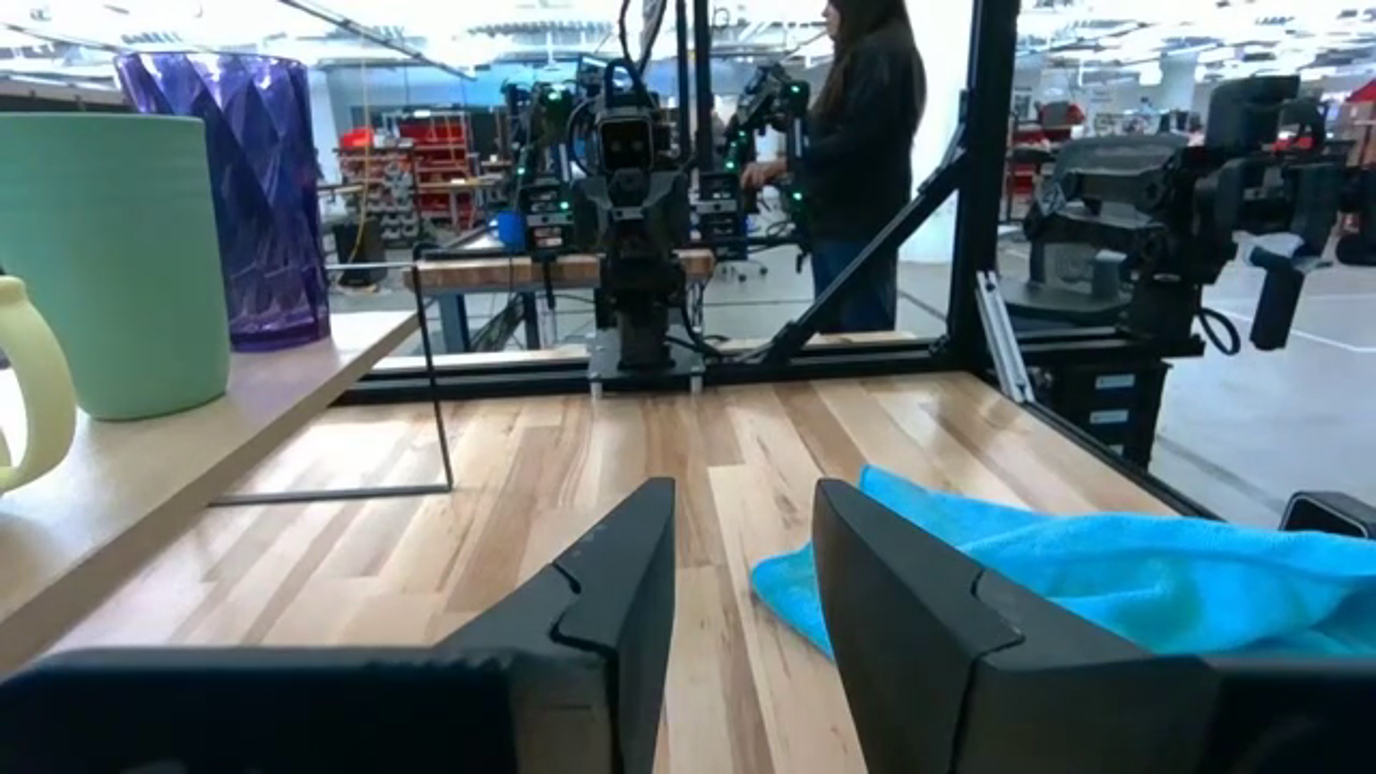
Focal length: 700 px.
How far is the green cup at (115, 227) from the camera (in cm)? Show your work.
Real size ≈ 12.5 cm
Opposite edges: (115, 117), (115, 418)
Size in pixels = 418 − 117 = 301 px
Distance from the camera = focal length × real size ÷ size in pixels = 700 × 12.5 ÷ 301 = 29.1 cm
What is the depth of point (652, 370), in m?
0.762
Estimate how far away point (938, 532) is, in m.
0.446
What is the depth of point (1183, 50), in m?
4.184
